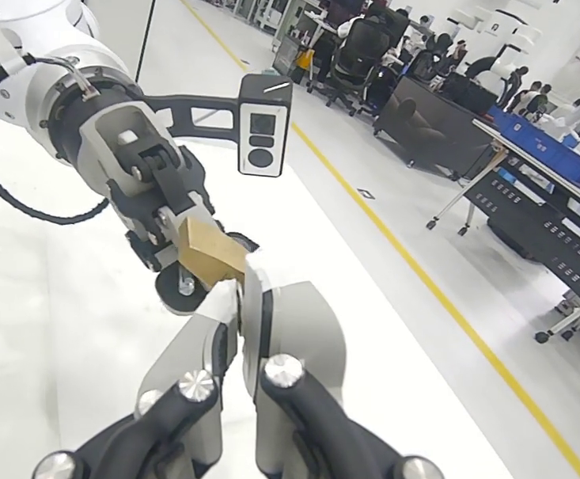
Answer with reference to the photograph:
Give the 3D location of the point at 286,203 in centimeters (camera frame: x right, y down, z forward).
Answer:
(-0.2, -6.8, 74.6)

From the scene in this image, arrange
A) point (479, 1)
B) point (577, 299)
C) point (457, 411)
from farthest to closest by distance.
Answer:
point (479, 1)
point (577, 299)
point (457, 411)

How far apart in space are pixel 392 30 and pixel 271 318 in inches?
218.82

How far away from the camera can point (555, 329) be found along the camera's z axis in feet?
7.721

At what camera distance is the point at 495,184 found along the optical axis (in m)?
2.851

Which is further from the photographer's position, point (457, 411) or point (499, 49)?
point (499, 49)

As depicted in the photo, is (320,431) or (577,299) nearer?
(320,431)

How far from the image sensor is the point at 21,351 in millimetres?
299

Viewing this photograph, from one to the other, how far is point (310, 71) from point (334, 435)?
5.489 meters

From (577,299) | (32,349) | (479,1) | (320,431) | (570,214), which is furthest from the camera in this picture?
(479,1)

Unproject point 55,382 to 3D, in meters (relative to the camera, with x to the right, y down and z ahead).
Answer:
(-0.203, 0.124, 0.292)

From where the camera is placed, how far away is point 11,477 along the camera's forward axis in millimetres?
224

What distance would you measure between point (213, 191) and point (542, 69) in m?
5.955

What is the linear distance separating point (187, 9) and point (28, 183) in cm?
611.8

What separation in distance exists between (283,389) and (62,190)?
1.731ft

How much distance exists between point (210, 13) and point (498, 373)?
19.129ft

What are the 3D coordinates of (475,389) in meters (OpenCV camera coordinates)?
(0.835, 0.670, 1.762)

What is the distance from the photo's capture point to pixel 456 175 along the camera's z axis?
15.410 feet

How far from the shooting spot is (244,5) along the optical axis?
601.3 centimetres

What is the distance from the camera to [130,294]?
40.4 centimetres

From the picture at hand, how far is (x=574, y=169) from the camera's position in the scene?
8.010ft

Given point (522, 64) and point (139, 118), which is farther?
point (522, 64)

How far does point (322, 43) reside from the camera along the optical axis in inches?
202.13
